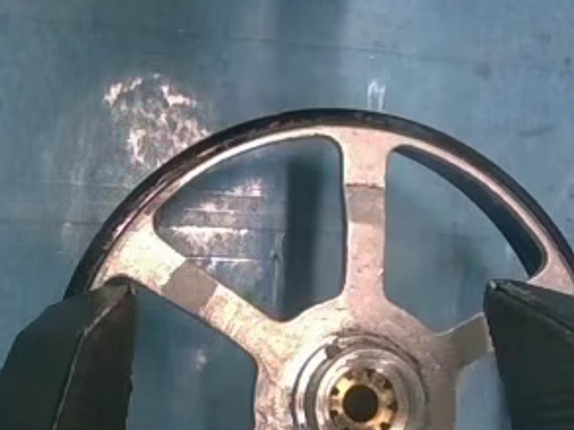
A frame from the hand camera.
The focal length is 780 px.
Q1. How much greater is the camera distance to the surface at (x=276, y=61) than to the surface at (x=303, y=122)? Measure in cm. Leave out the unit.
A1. 2.6

